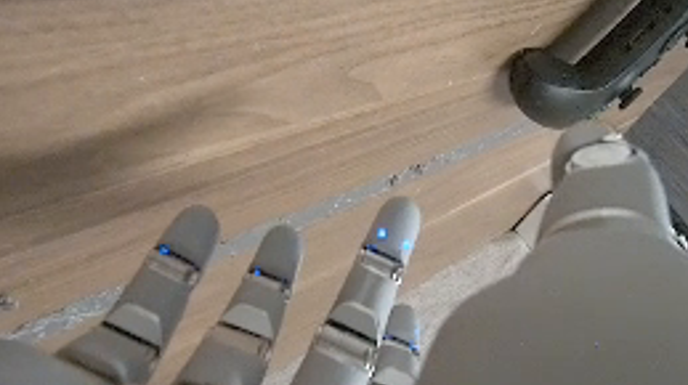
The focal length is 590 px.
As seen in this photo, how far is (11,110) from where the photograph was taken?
6.46 inches

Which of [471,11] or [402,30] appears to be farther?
[471,11]

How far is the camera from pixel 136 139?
0.202 meters

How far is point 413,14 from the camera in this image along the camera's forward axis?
0.255m

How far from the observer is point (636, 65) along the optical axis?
358mm

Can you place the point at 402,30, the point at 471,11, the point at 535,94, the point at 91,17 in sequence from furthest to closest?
the point at 535,94
the point at 471,11
the point at 402,30
the point at 91,17

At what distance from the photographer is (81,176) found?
19.7 centimetres

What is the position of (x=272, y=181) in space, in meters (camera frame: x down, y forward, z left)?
(-0.003, 0.279, 0.032)

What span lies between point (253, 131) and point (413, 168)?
0.165m

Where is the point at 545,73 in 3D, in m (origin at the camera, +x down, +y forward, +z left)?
(-0.063, 0.356, -0.121)

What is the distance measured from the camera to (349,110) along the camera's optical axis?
10.97 inches

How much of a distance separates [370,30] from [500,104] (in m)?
0.189

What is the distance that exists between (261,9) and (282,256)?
77 millimetres

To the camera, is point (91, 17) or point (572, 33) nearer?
point (91, 17)

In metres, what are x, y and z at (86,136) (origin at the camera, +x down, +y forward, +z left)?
(-0.014, 0.187, 0.076)

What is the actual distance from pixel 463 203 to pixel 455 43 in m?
0.260

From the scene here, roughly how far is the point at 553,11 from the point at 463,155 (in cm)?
11.3

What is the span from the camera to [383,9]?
0.786 feet

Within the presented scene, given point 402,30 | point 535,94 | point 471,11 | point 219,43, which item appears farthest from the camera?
point 535,94

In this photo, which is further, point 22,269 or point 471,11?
point 471,11

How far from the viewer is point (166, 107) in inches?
7.88

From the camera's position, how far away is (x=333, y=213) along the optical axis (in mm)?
358

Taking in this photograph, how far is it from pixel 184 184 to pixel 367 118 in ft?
0.326
